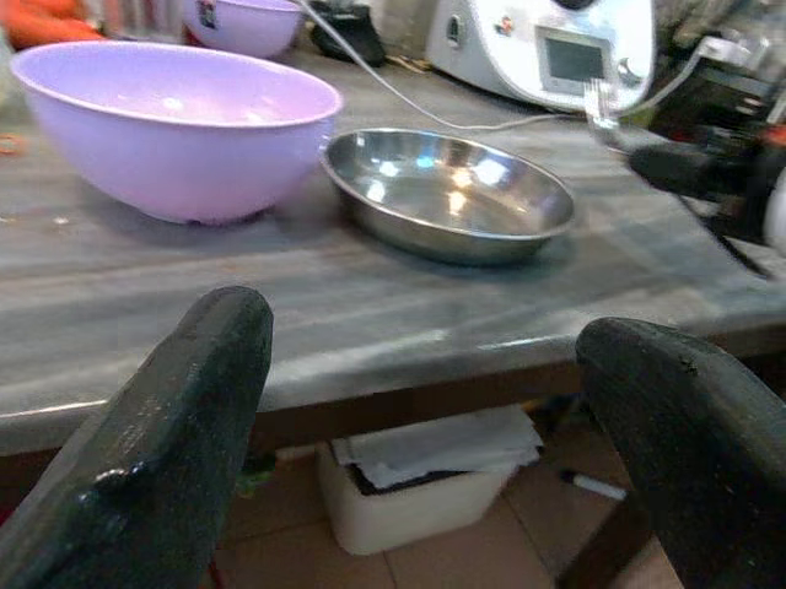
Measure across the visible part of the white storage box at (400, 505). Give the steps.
True size ≈ 29.5 cm
Endpoints: (325, 497), (482, 515)
Apparent size = sqrt((482 - 325)^2 + (515 - 497)^2) = 158 px
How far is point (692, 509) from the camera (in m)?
0.068
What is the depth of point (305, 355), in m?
0.188
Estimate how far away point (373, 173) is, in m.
0.308
